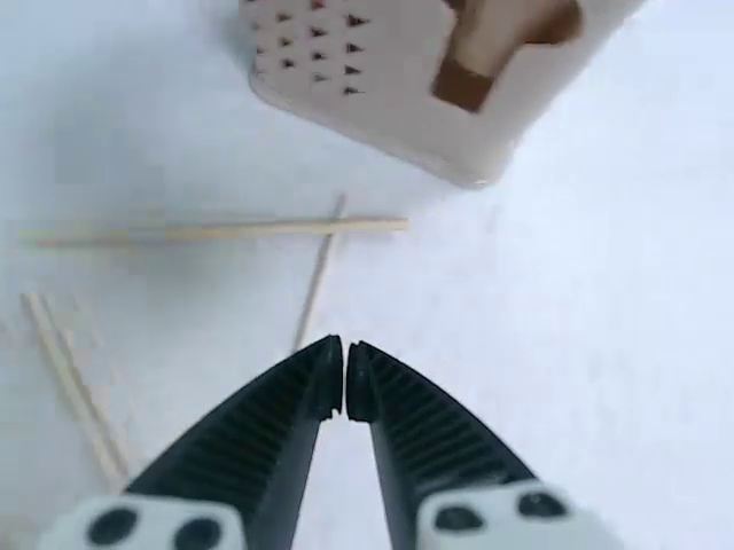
Operator: Using depth, how far is the surface at (x=225, y=449) from the surface at (x=239, y=254), in centimetres? A rough figure will do. Format: JSON
Robot: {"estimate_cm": 18}
Operator: Distance of the surface at (x=63, y=260) from the lens, in centimetres? A rough figure will do. Format: JSON
Robot: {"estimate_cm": 26}
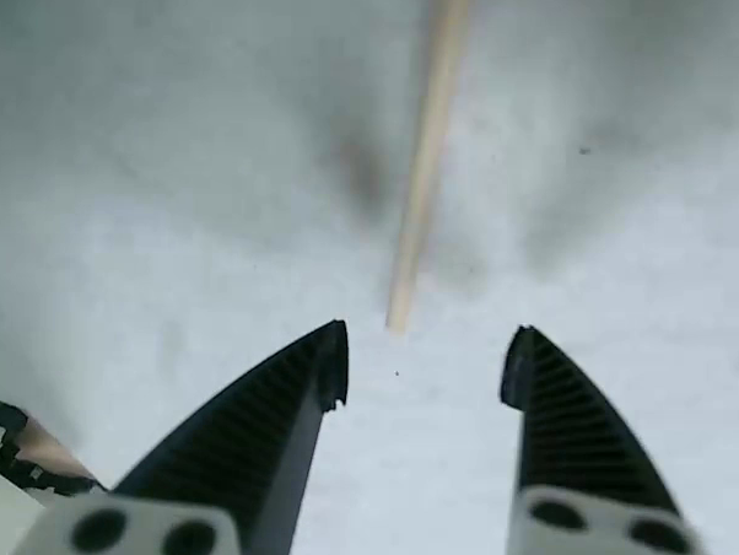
Operator: Using depth, how far is the surface at (x=436, y=452) from the loose chopstick at (x=427, y=150), in centimetres? A rough figure will do. Format: JSON
Robot: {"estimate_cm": 11}
Operator: Distance of the loose chopstick at (x=427, y=150) from the lens, in centimetres? A rough figure will do. Format: JSON
Robot: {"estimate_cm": 13}
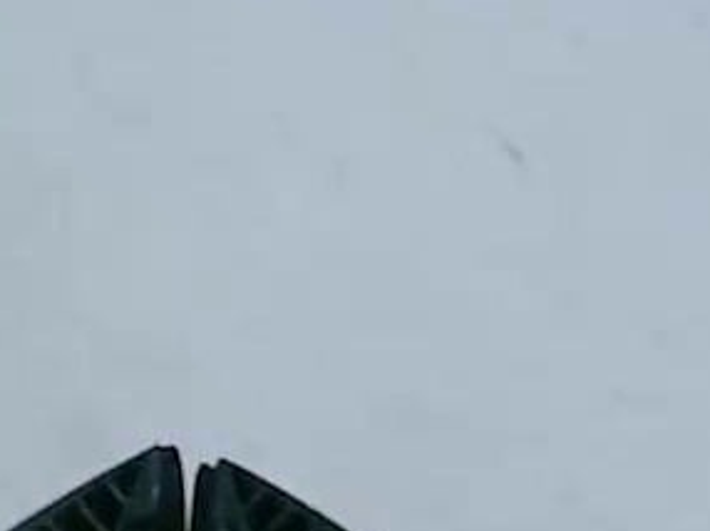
Operator: Using depth, how far is the surface at (x=343, y=363) from the surface at (x=98, y=428), in centimetres? A rough figure will do. Format: JSON
Robot: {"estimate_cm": 6}
Operator: Distance of the surface at (x=343, y=363) from the lens, in centimetres? A rough figure will do. Format: JSON
Robot: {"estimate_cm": 27}
